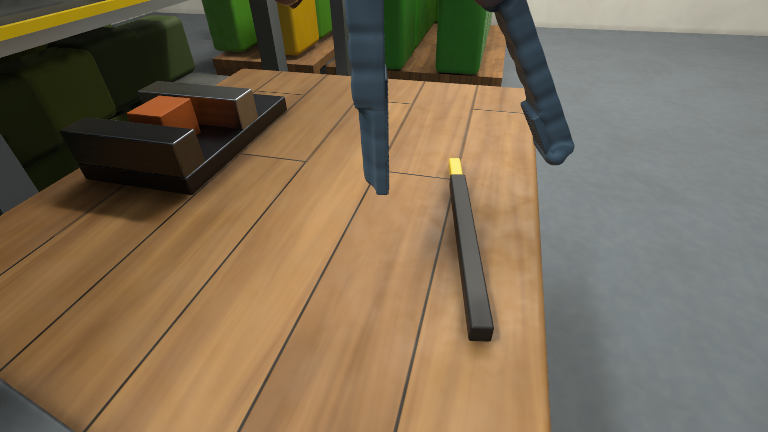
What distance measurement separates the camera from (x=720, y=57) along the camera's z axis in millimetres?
3347

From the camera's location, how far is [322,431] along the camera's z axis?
0.265 m

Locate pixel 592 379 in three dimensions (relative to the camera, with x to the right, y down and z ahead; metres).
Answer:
(0.587, 0.460, 1.138)

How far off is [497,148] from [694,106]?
2.795 meters

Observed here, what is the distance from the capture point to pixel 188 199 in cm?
48.0

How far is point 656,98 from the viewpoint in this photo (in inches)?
106.33

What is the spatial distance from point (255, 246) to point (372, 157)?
0.184 meters

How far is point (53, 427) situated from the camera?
25.7cm

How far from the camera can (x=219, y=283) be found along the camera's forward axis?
1.219 feet

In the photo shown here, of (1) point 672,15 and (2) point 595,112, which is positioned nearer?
(2) point 595,112

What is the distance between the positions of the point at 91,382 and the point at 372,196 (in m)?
0.306

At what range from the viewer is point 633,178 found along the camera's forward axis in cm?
194.2

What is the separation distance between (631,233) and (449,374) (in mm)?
1635

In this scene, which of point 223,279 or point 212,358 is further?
point 223,279

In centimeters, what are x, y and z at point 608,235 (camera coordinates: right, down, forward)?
(90.0, 7.8, 162.0)

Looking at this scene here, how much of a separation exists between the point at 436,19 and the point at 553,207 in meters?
2.773

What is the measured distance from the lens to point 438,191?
482 mm

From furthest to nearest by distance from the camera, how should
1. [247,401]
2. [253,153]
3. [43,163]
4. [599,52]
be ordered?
[599,52] → [43,163] → [253,153] → [247,401]

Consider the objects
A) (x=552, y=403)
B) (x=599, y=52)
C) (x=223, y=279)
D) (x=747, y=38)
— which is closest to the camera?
(x=223, y=279)

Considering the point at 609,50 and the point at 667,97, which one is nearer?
the point at 667,97

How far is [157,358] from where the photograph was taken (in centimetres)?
31.1

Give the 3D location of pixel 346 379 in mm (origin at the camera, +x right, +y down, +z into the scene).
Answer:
(-27, 119, 294)

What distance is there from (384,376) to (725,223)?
1.963m
